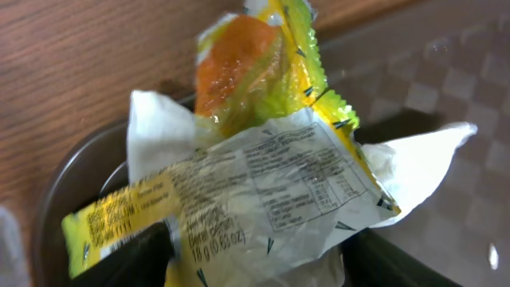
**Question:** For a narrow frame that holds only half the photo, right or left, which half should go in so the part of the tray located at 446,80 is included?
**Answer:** right

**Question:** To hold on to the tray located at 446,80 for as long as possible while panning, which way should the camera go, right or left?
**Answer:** right

